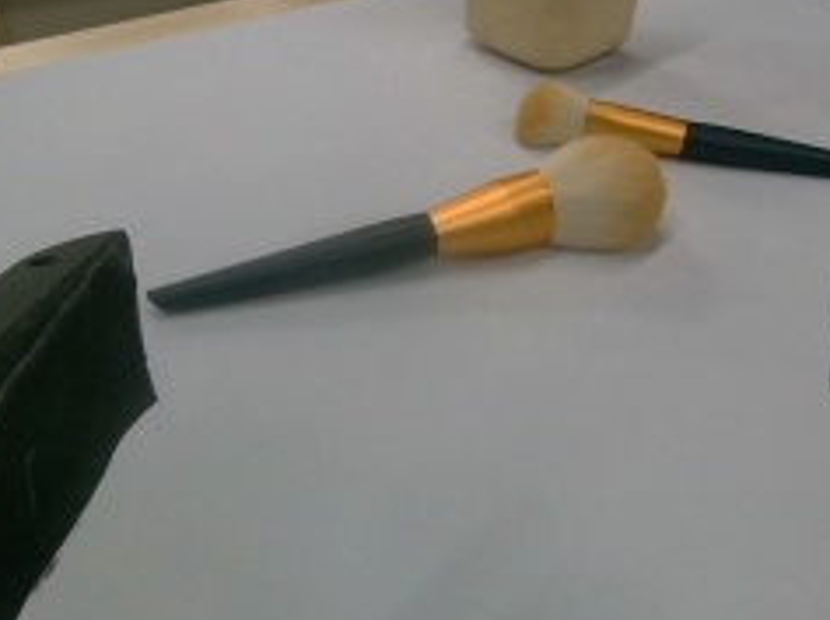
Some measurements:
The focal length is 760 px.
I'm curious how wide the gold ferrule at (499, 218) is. 2.4 centimetres or so.
